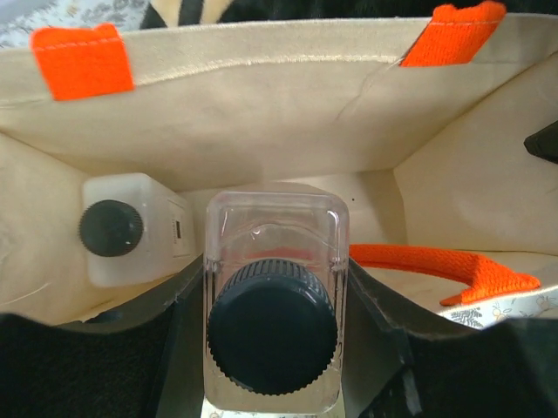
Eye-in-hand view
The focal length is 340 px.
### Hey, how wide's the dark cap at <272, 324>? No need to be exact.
3 cm.

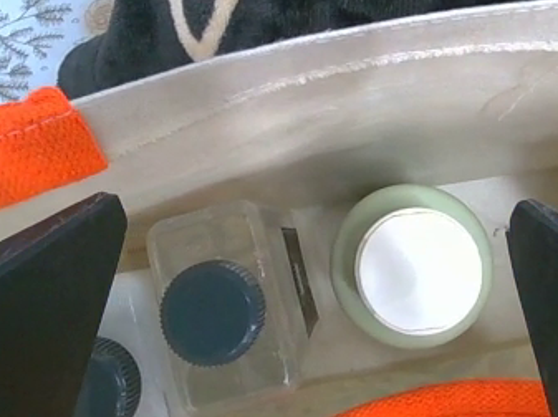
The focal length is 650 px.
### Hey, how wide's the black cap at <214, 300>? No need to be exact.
4 cm.

